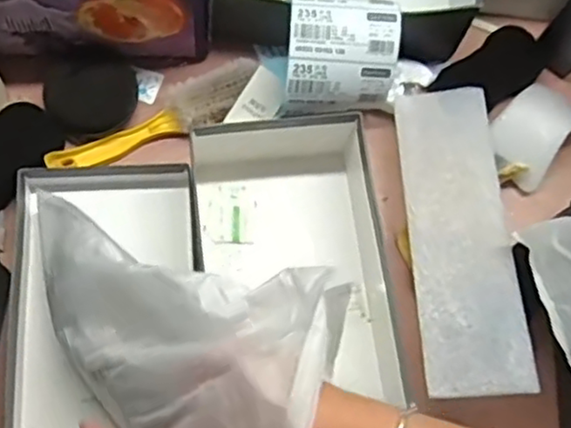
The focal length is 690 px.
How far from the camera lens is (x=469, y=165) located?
0.663 m

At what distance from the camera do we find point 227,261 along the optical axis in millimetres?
650

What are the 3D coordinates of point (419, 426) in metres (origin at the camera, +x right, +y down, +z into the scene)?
(0.078, 0.127, 0.423)

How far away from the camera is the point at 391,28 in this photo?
0.644 m

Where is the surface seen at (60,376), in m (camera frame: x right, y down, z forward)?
(-0.213, 0.153, 0.637)

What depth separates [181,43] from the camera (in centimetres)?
69.1

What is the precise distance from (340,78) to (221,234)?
18.5 cm

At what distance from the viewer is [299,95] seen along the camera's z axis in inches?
26.06

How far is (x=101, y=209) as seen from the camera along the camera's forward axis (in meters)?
0.649

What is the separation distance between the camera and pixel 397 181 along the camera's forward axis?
0.692 meters

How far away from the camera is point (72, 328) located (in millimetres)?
557

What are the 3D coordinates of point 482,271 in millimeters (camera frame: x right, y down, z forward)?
(169, 50, 624)

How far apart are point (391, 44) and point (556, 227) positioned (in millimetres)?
214

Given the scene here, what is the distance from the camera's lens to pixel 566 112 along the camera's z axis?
0.722 meters
